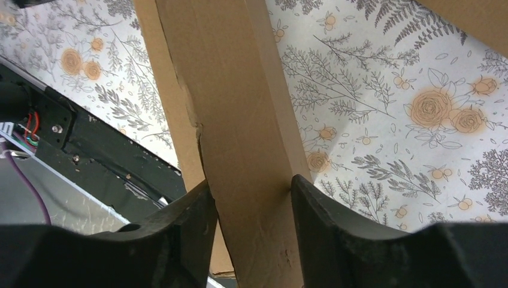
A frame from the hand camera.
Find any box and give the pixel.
(x=221, y=77)
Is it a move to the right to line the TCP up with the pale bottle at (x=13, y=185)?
No pale bottle in view.
